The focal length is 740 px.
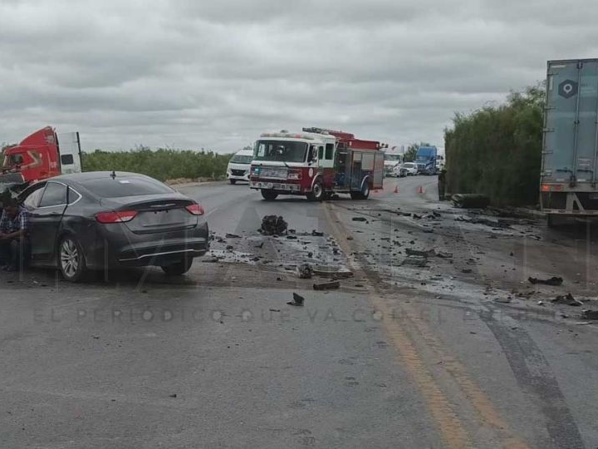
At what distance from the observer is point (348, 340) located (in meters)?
7.13

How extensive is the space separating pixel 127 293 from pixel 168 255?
2.67ft

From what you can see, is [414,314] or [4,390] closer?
[4,390]

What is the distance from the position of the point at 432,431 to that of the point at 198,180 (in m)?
52.6

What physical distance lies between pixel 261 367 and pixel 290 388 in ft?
1.98

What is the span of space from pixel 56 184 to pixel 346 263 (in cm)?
480

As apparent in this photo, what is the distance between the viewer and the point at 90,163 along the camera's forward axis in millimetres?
56368

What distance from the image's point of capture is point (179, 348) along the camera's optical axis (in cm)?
674

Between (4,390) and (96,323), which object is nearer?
(4,390)

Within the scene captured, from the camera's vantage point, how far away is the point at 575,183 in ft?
55.6

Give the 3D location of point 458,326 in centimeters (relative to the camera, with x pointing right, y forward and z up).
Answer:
(169, 784, -107)

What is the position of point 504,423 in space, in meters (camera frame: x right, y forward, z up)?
(1.36, 4.91, -1.32)

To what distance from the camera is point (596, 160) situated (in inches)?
661

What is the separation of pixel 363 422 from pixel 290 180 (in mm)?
22699

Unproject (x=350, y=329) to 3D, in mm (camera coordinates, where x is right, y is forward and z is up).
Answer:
(533, 7605, -1081)

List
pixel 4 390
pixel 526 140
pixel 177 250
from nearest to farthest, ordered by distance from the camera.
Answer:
1. pixel 4 390
2. pixel 177 250
3. pixel 526 140

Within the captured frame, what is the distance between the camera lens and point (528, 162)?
24618 millimetres

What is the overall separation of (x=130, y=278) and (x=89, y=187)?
4.74ft

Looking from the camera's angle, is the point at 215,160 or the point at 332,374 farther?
the point at 215,160

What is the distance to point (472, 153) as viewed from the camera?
28.7 m

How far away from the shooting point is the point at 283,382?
226 inches

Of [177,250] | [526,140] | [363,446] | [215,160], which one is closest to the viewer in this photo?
[363,446]

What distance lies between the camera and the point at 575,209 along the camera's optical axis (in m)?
17.2
